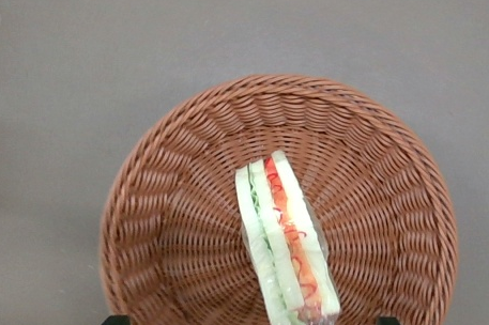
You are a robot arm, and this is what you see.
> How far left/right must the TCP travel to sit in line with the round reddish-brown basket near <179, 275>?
left by 8.6 cm
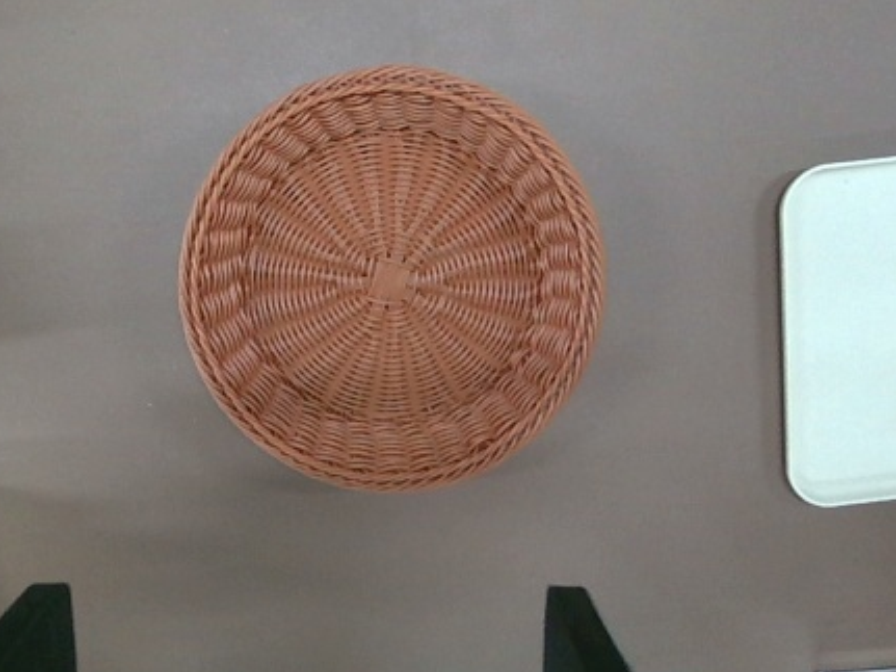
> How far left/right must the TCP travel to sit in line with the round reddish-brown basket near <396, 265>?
right by 3.0 cm
